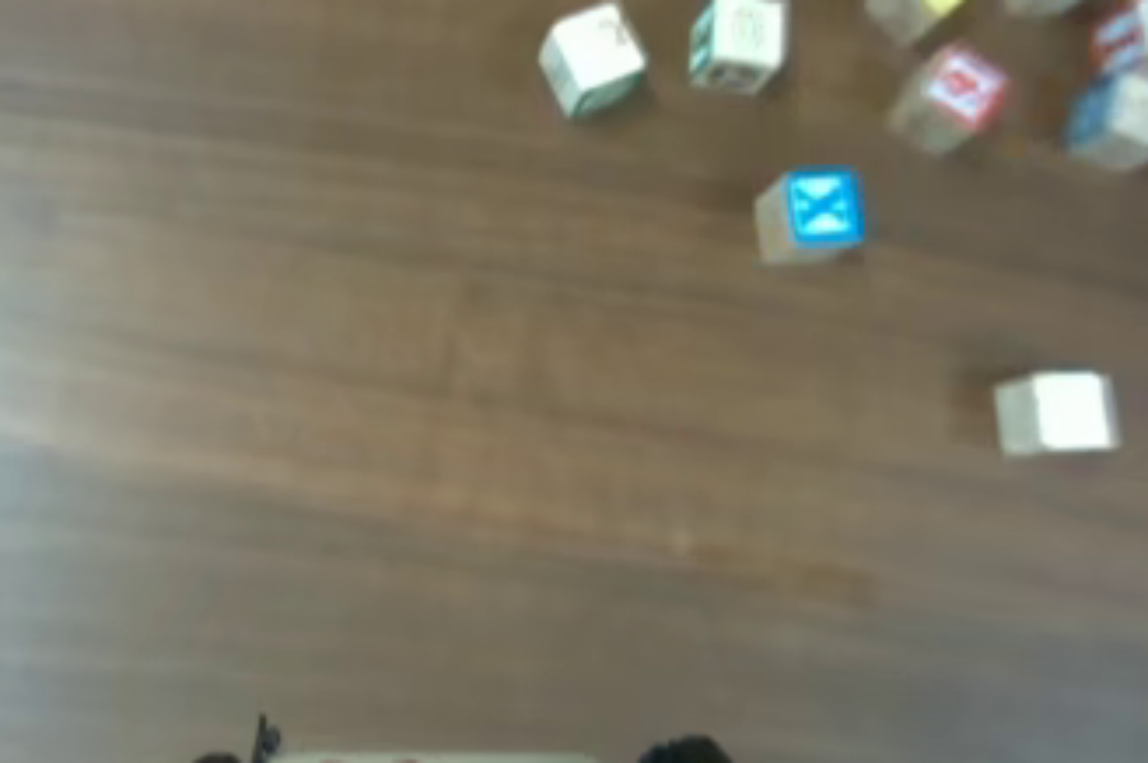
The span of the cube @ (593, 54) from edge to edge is 3.8 centimeters.
